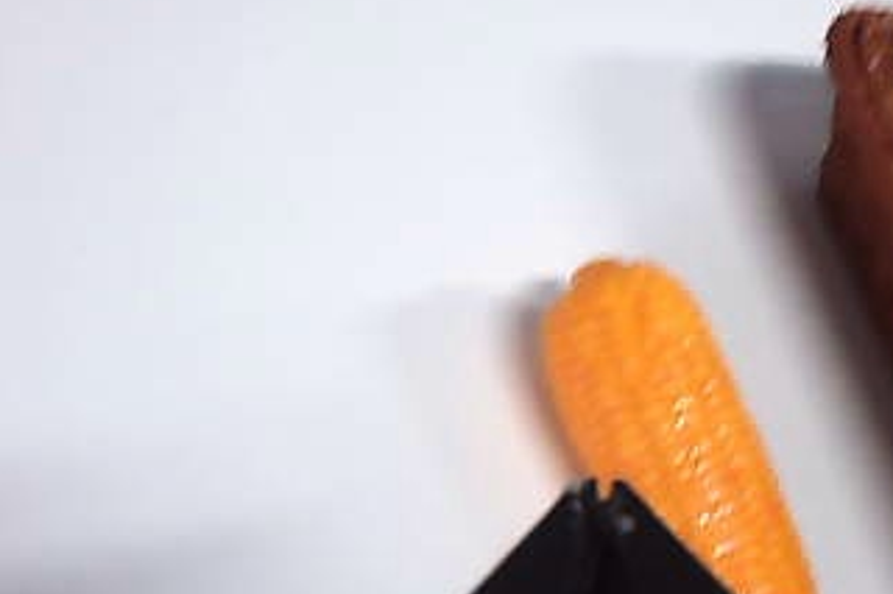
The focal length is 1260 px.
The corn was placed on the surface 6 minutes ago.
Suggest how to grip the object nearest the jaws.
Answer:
Grasp gently across its narrow width
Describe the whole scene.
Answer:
An orange-yellow ear of corn lies on a plain white surface, with the black tips of a gripper in front of it at the bottom. Part of a reddish-brown object shows at the right edge. Soft shadows fall to the left of both objects.
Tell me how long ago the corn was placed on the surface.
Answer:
6 minutes ago
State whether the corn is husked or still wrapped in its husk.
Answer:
Husked, kernels exposed
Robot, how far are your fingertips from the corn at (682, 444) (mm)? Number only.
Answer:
204
